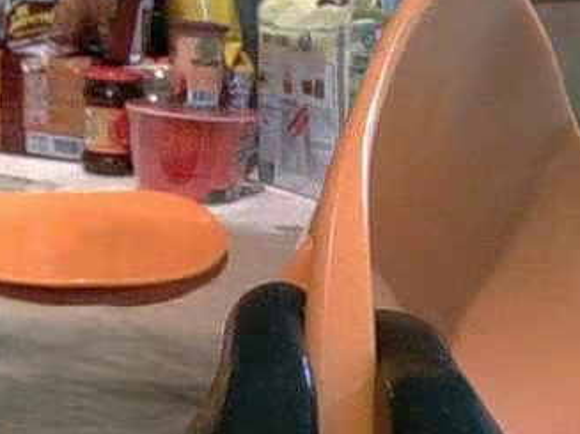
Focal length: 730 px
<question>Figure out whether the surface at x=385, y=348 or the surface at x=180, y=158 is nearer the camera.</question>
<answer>surface at x=385, y=348</answer>
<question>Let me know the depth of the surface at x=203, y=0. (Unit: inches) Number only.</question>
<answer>30.2</answer>
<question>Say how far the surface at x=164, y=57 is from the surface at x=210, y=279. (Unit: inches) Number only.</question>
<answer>15.9</answer>
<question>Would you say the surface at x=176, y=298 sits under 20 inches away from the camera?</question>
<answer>yep</answer>
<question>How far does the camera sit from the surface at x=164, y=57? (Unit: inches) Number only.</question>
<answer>31.7</answer>
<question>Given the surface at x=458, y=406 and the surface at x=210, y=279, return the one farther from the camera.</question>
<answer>surface at x=210, y=279</answer>
